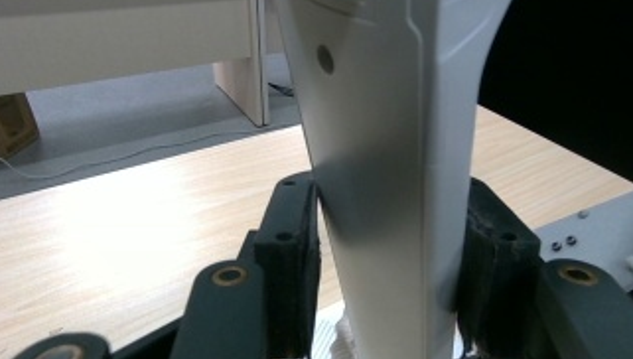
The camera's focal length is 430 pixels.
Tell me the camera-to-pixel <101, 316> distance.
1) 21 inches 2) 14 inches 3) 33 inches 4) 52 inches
2)
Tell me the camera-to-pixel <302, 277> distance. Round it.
3 inches.
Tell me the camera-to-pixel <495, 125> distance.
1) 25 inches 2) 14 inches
1)
